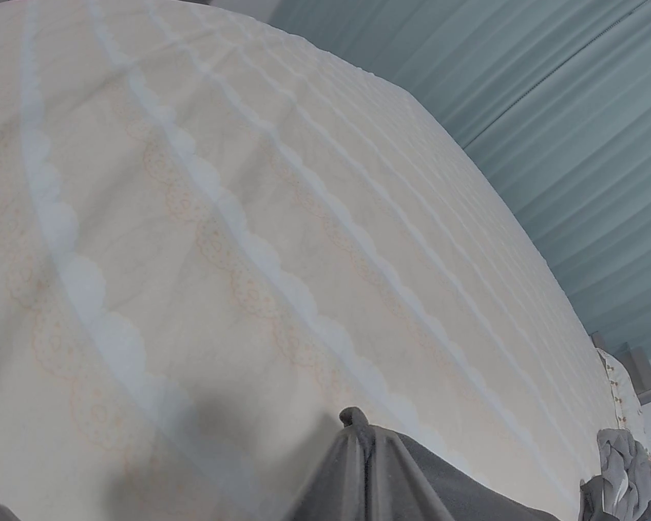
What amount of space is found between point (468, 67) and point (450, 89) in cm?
15.1

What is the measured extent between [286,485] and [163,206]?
132 millimetres

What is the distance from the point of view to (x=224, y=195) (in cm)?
14.4

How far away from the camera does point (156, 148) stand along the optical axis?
0.444 ft

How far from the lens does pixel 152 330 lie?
0.090 meters

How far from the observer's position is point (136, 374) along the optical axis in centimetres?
7.8

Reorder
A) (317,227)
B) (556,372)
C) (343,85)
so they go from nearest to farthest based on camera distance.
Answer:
1. (317,227)
2. (556,372)
3. (343,85)

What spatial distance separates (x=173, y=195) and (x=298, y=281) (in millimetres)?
77

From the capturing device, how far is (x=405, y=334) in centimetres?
16.1

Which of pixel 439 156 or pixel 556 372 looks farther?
pixel 439 156

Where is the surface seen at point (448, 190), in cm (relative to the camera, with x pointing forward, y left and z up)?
(41.6, -20.4, 12.3)

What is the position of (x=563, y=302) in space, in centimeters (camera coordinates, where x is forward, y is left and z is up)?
(67.5, -80.0, -12.1)

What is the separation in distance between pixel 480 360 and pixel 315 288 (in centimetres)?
16.1

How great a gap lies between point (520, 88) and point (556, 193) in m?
0.556

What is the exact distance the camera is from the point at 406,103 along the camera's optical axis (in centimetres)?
75.4

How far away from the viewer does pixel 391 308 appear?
168 mm

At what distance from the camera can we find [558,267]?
1.127 m

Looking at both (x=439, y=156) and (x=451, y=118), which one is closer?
(x=439, y=156)

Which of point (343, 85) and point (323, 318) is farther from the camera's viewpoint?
point (343, 85)

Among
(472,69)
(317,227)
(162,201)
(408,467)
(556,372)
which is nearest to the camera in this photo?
(408,467)

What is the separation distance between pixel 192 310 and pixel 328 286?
7.3 centimetres

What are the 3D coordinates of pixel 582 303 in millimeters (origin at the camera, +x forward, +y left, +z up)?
(1100, -1484, -204)

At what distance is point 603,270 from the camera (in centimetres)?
97.7
